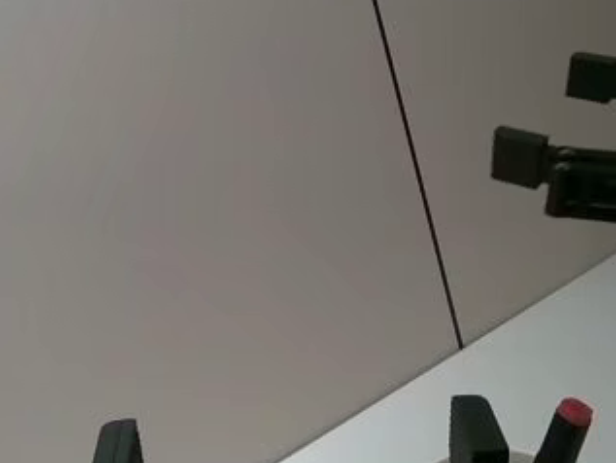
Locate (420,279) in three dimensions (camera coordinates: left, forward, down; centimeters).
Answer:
(-9.0, 62.7, 3.8)

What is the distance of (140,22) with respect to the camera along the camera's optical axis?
18.64 inches

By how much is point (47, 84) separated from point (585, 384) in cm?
43.0

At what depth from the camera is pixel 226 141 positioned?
0.52 m

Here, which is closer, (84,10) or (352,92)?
(84,10)

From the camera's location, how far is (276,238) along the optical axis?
552 mm

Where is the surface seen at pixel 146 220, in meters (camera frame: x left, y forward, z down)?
(0.107, 0.500, -0.007)

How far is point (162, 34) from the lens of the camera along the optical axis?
0.48 m

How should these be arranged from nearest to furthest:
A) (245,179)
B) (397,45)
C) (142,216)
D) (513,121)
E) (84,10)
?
(84,10), (142,216), (245,179), (397,45), (513,121)

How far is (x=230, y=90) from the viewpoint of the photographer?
0.51 meters

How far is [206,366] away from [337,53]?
24.2 centimetres

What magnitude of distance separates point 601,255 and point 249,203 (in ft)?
1.22

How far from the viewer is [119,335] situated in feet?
1.66

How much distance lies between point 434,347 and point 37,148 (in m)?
0.36

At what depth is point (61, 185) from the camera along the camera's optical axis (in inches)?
18.40

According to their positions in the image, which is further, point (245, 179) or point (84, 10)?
point (245, 179)

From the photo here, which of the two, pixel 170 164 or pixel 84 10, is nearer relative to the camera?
pixel 84 10

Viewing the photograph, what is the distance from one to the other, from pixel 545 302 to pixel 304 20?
13.37 inches

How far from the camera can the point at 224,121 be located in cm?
51.5

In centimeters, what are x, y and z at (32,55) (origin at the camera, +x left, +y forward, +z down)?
(16.6, 44.4, -10.5)

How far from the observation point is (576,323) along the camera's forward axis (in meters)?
0.65

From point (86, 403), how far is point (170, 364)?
0.199 ft

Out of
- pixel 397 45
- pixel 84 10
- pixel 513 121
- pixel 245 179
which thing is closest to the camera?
pixel 84 10
